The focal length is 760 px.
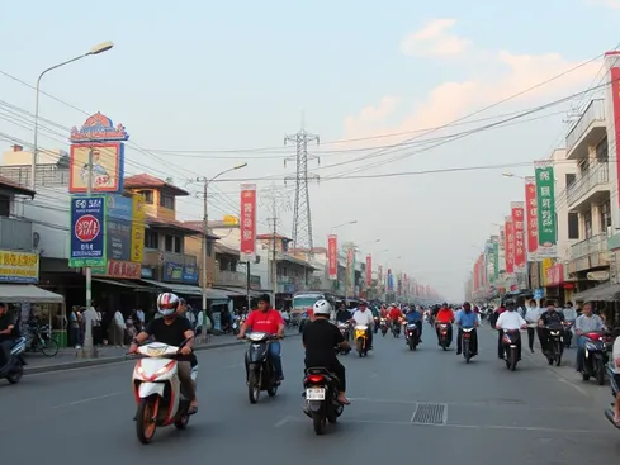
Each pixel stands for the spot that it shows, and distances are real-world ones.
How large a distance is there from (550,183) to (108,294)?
24.5 metres

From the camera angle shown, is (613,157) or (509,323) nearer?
(509,323)

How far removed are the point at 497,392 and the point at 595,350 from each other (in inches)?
117

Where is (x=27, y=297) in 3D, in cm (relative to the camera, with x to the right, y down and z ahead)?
(-913, 209, 2457)

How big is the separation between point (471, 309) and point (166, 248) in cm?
2706

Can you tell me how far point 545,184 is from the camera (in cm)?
4193

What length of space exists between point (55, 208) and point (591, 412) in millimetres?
28058

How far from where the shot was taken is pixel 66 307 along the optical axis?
36.0 metres

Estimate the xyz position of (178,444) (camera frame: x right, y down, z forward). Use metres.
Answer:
(-1.56, 2.50, 8.98)

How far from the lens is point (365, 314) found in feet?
81.4

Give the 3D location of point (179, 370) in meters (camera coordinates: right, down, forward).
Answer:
(-1.65, 1.74, 9.58)

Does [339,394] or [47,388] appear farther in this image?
[47,388]

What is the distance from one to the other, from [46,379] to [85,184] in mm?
14810

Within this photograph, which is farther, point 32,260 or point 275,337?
point 32,260

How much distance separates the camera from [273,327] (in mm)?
12682

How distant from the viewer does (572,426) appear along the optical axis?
35.2 feet

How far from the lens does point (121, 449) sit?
857 centimetres

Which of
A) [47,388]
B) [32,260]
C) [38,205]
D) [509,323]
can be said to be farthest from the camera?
[38,205]

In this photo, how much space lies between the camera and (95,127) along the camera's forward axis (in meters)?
30.2

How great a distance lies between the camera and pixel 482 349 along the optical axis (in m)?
30.1

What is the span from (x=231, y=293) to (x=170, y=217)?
7.70 meters

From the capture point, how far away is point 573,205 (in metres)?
44.3

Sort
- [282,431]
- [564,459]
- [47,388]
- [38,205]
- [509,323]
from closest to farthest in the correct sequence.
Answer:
[564,459]
[282,431]
[47,388]
[509,323]
[38,205]
